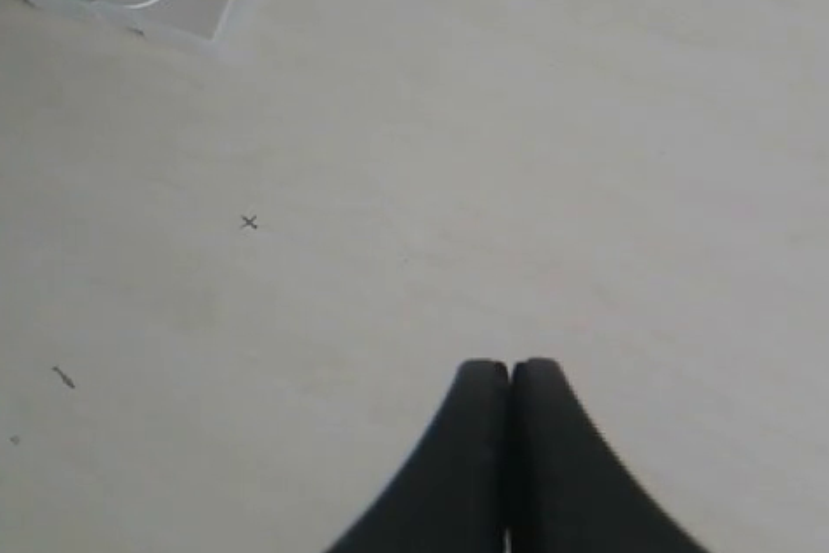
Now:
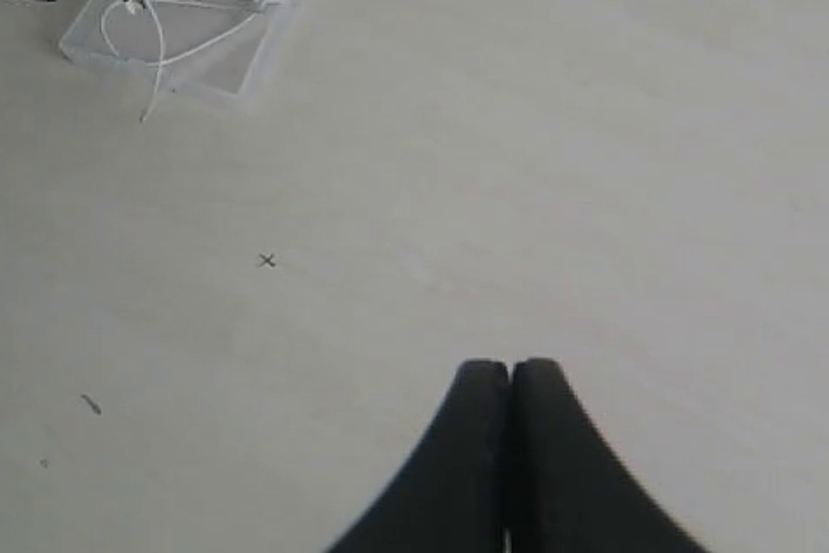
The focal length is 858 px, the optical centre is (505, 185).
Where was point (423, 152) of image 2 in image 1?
[414, 103]
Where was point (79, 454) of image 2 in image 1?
[51, 430]
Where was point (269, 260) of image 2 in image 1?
[251, 222]
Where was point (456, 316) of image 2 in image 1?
[451, 282]
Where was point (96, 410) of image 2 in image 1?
[69, 384]
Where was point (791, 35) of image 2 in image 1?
out of view
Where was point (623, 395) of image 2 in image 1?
[631, 366]
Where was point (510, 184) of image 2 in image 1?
[509, 137]
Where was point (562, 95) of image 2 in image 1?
[566, 38]
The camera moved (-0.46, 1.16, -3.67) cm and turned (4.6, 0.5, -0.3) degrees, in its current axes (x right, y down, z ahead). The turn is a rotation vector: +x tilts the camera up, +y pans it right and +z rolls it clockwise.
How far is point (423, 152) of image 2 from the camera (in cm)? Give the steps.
In image 1: (414, 103)
Lens distortion: small
Without the rotation = (414, 103) rotated by (-4.6, -0.5, 0.3) degrees = (407, 172)
Parallax in y = 172 - 152 = 20 px
Pixels from centre = 172 - 185 = -13 px
Depth = (focal length × move down - pixels from centre × move ahead) / parallax = (858 × 1.16 - (-13) × (-3.67)) / 20 = (995.28 - 47.71) / 20 = 947.57 / 20 = 47.4 cm
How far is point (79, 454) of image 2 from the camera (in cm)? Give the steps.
In image 1: (51, 430)
Lens distortion: small
Without the rotation = (51, 430) rotated by (-4.6, -0.5, 0.3) degrees = (28, 505)
Parallax in x = 28 - 79 = -51 px
Pixels from centre = 28 - 505 = -477 px
Depth = (focal length × move right - pixels from centre × move ahead) / parallax = (858 × (-0.46) - (-477) × (-3.67)) / (-51) = (-394.68 - 1750.59) / (-51) = -2145.27 / (-51) = 42.1 cm
